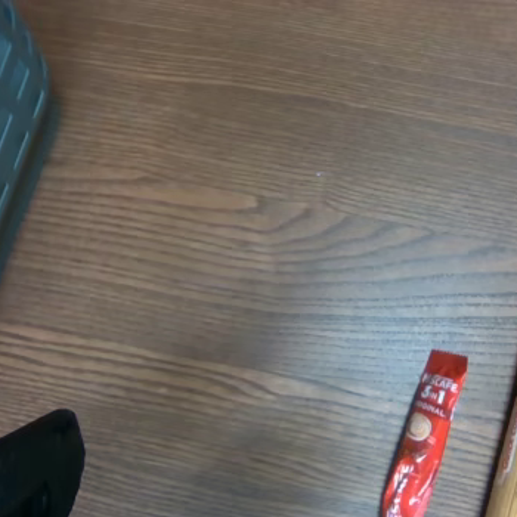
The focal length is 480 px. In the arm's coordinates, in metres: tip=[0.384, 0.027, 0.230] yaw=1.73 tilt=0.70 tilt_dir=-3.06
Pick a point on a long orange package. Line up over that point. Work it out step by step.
Long orange package: at (406, 497)
Where the gripper would land: (303, 402)
Gap right in the image ≈ 0.067 m
Gap up in the image ≈ -0.058 m
Image right, in the arm's axes = (cos(yaw), sin(yaw)) = (cos(1.73), sin(1.73)) = (-0.159, 0.987)
Image up, in the arm's axes = (-sin(yaw), cos(yaw)) = (-0.987, -0.159)
Move = gap right × image right + gap up × image up = 0.067 × (-0.159, 0.987) + (-0.058) × (-0.987, -0.159) = (0.047, 0.075) m
Target = tip + move = (0.384, 0.027) + (0.047, 0.075) = (0.431, 0.102) m
Length of the move = √(0.047² + 0.075²) = 0.089 m
Lined up already (within 0.02 m)? 0.089 ≥ 0.02, so no
